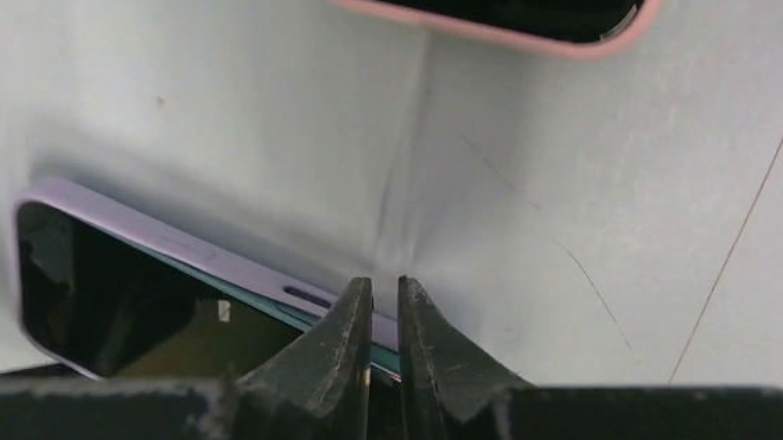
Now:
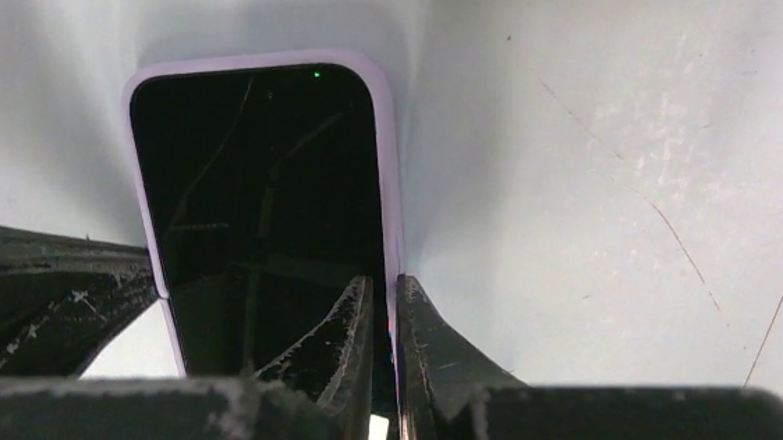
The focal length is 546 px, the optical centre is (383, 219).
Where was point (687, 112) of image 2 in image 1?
[602, 170]
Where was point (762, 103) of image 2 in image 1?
[674, 166]
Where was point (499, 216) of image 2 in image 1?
[425, 256]
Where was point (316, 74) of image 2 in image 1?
moved
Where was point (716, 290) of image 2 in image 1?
[629, 331]
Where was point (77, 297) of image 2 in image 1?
moved
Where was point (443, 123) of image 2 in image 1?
[369, 169]
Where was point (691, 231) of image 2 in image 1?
[606, 279]
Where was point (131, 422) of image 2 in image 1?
on the gripper
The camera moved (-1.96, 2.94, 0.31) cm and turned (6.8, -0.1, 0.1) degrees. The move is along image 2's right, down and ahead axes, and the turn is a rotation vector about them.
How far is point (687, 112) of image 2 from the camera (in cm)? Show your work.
Same point in image 1: (602, 170)
Lens distortion: small
With the camera's turn undone = (602, 170) rotated by (-6.8, 0.1, -0.1) degrees = (602, 235)
Disparity in y = 235 − 112 = 123 px
Pixels from centre = 235 − 219 = 16 px
Depth = (focal length × move down − pixels from centre × move ahead) ÷ disparity = (546 × 2.94 − 16 × 0.31) ÷ 123 = (1605.24 − 4.96) ÷ 123 = 1600.28 ÷ 123 = 13.0 cm
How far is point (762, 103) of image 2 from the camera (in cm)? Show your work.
Same point in image 1: (674, 166)
Lens distortion: too large to triangulate
Estimated depth ≈ 12.5 cm
